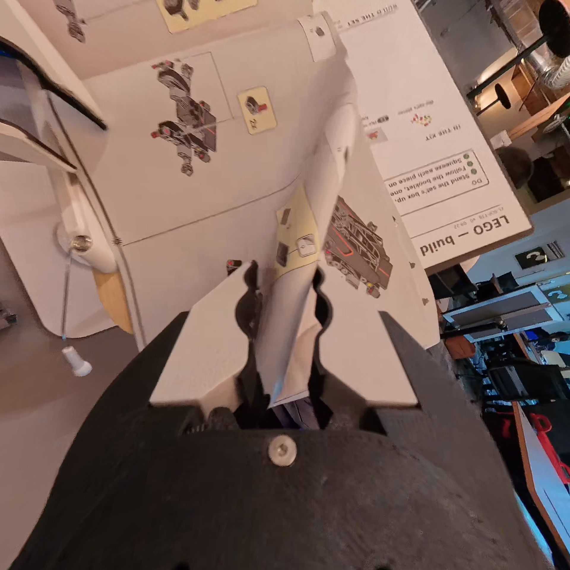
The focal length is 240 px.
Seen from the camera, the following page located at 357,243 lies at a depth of 16.8cm.
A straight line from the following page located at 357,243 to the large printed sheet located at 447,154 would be 9.9cm long.
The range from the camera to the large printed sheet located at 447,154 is 17.8cm.
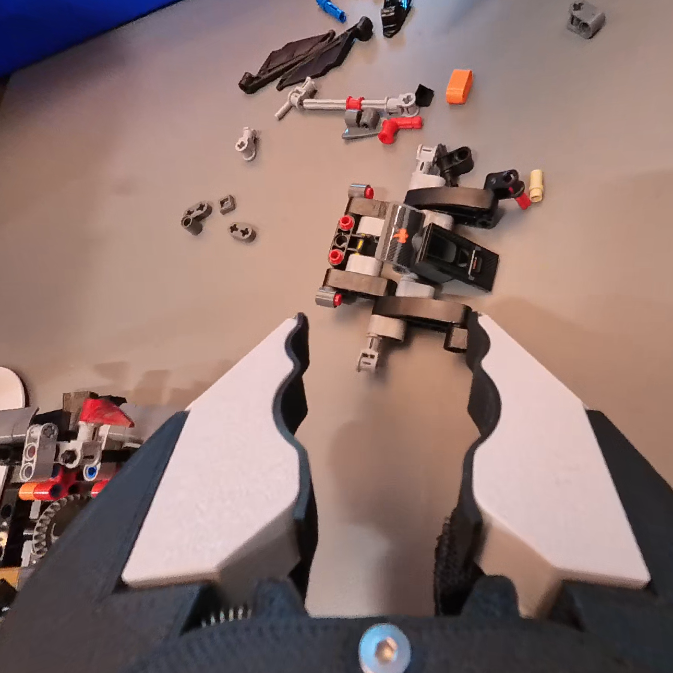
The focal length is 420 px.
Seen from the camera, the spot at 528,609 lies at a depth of 6.1cm.
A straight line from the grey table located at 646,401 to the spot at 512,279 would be 6.5cm long.
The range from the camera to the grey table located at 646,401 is 12.9cm.
